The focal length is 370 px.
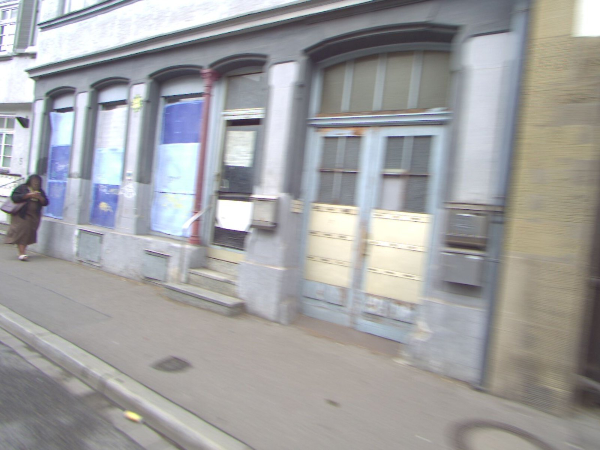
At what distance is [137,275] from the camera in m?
6.23

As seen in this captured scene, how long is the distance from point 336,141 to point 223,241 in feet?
7.41

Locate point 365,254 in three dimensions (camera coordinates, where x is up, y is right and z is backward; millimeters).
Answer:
(-341, 784, -4338)

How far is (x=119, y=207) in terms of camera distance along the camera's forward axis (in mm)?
6767

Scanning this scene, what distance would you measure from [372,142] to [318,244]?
1391mm

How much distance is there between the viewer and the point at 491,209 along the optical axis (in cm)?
327

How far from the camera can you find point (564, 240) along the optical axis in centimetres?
285

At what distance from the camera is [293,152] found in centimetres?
470

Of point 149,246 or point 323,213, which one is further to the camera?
point 149,246

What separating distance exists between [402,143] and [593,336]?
2.52 m

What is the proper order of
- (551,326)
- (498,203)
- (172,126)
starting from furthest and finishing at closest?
(172,126), (498,203), (551,326)

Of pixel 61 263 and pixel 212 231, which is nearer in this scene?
pixel 212 231

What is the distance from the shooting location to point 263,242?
4861 mm

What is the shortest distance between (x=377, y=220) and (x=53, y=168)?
7836 millimetres

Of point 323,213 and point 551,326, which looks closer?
point 551,326

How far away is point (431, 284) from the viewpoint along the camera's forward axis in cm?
380

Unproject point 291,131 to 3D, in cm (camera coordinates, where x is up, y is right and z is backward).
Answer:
(113, -10, -470)

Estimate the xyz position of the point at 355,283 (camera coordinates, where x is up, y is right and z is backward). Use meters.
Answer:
(-0.68, 0.67, -4.41)

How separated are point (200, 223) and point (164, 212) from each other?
1054 millimetres

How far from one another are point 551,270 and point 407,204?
5.32 ft

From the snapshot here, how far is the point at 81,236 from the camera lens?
734 cm

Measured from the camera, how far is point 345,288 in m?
4.48

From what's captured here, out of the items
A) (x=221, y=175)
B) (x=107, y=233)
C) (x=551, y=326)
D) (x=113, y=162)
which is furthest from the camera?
(x=113, y=162)
